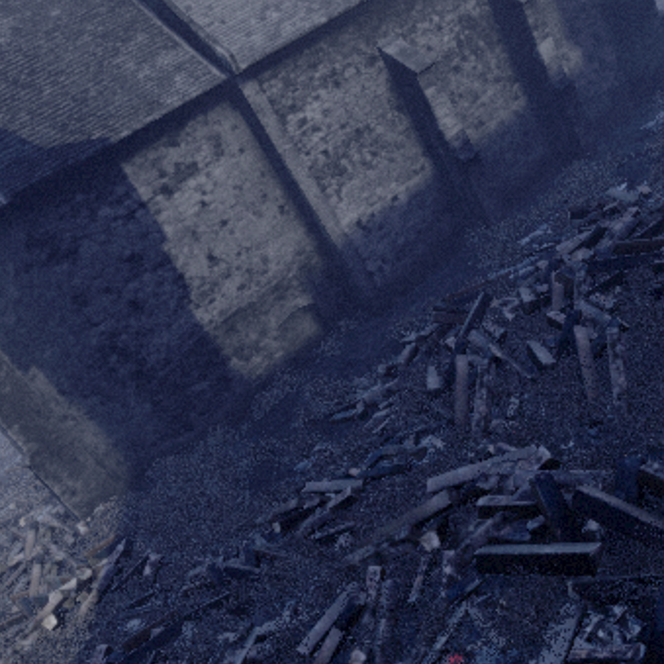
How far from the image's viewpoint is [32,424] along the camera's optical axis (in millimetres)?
16589

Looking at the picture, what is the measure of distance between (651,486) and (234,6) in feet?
52.9

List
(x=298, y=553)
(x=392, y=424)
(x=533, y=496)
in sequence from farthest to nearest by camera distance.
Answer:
(x=392, y=424) > (x=298, y=553) > (x=533, y=496)

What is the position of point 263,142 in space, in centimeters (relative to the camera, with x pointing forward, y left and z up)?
(1738, 166, 468)

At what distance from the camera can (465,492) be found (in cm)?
729

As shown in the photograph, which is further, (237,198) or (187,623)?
(237,198)

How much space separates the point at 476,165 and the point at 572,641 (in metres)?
15.4

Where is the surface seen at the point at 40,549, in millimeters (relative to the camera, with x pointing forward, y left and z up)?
(15295, 7062, -5379)

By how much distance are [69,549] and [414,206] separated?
12.8m

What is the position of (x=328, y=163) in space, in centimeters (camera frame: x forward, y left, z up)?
(1768, 1, 428)

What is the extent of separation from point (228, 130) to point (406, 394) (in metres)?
9.42

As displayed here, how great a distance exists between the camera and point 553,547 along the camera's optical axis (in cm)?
557

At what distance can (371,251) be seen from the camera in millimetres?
18145

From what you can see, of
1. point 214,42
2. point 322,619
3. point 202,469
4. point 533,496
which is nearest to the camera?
point 533,496

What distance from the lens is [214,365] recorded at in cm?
1678

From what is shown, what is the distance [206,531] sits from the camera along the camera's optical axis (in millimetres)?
11120

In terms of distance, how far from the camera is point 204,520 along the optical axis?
11.5 m

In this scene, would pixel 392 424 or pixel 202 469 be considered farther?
pixel 202 469

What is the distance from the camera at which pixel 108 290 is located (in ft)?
51.9

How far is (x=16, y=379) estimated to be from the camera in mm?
16659

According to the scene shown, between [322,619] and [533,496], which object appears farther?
[322,619]

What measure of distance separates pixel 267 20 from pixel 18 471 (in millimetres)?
21730

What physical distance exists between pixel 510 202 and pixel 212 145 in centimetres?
921
